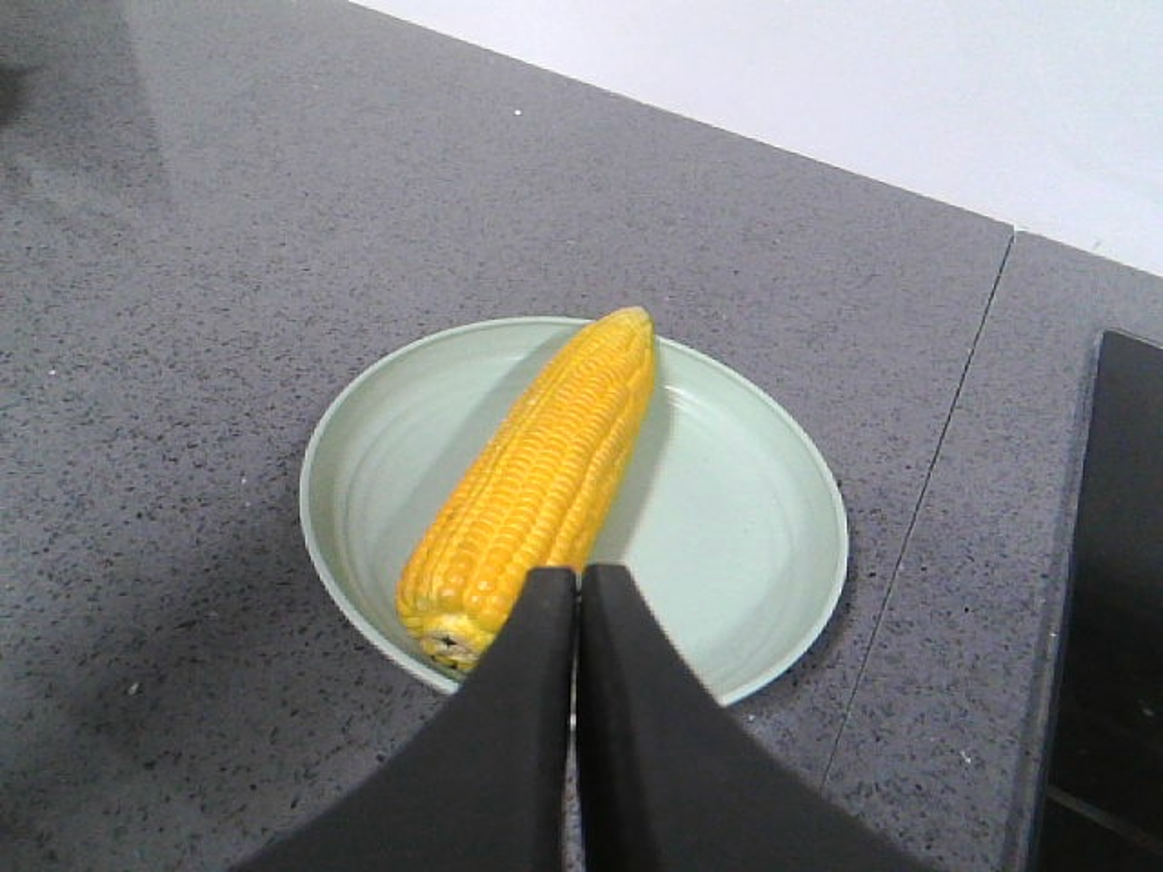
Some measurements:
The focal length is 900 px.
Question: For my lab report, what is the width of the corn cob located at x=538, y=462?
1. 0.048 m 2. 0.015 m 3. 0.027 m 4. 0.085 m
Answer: 1. 0.048 m

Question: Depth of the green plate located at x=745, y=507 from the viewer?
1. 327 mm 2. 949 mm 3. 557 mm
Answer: 1. 327 mm

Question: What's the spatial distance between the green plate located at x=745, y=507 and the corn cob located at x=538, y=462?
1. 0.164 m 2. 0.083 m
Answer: 2. 0.083 m

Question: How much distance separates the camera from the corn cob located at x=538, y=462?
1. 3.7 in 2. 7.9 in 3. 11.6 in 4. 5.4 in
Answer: 3. 11.6 in

